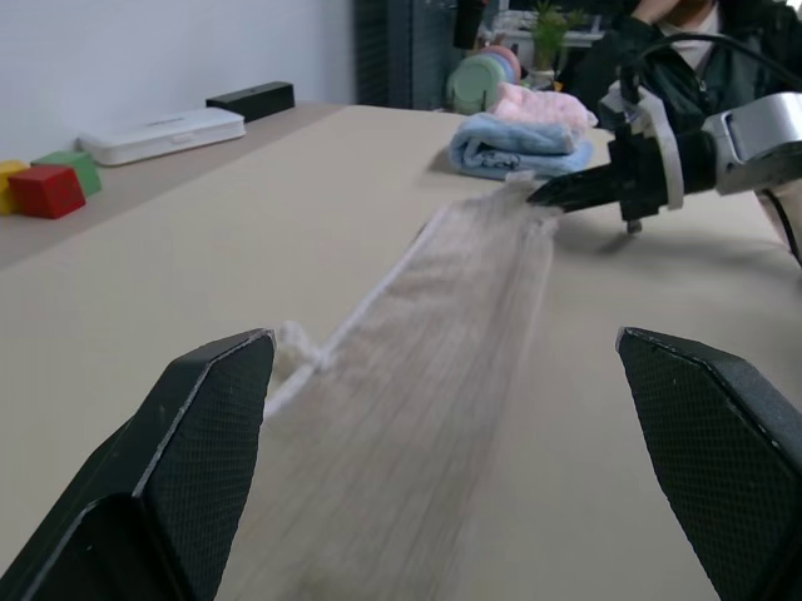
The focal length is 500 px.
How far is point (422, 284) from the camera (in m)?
0.34
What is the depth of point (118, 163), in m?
0.58
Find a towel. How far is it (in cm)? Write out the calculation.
Position in the image: (491, 147)
Edges: (451, 141), (589, 159)
Size in pixels = √((589 - 451)² + (159 - 141)²) = 139 px
True size ≈ 15.4 cm
Distance = focal length × true size / size in pixels = 500 × 15.4 / 139 = 55.4 cm
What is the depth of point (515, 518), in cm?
19.4
